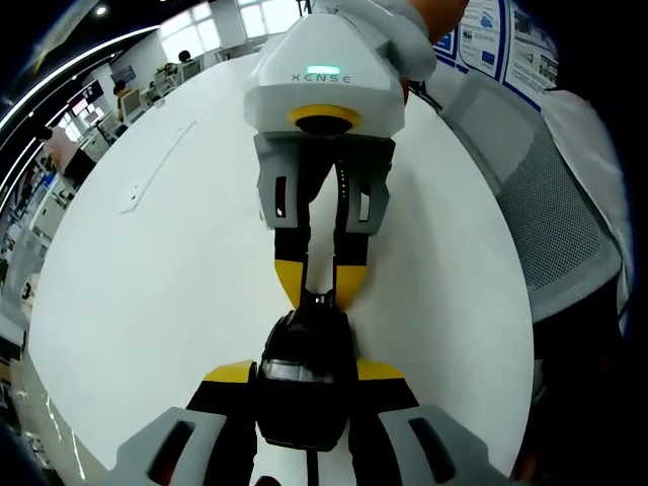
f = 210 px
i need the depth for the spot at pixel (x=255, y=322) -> 17.9 cm.
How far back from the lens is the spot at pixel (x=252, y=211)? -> It's 23.8 cm away.
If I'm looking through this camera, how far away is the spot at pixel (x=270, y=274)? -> I'd estimate 19.9 cm.
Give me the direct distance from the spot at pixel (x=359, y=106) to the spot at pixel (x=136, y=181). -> They're about 48.8 cm apart.
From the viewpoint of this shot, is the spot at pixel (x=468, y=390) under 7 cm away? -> Nope.
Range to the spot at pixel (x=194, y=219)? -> Close to 24.5 cm.
